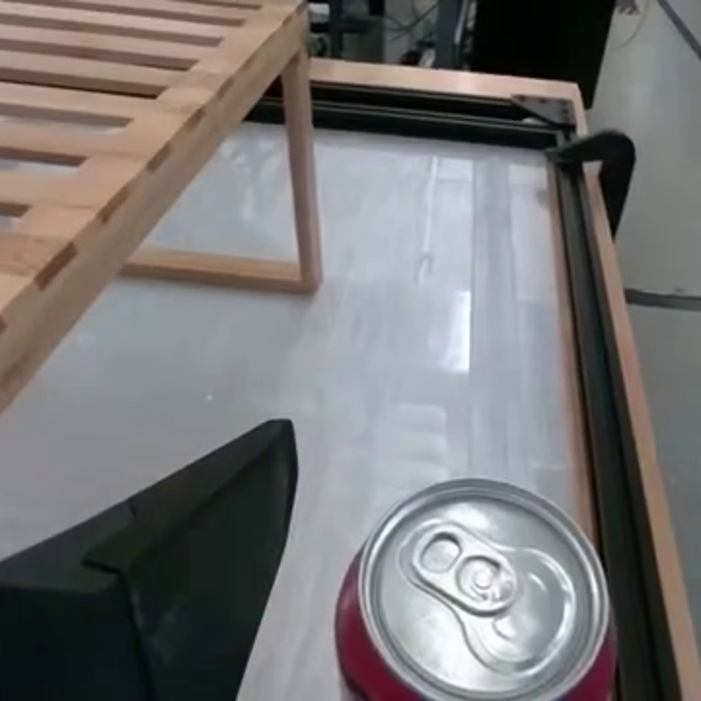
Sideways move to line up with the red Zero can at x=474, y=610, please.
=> 0.1 inches to the left.
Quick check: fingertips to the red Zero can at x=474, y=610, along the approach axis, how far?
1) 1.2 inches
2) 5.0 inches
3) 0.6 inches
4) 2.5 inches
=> 3
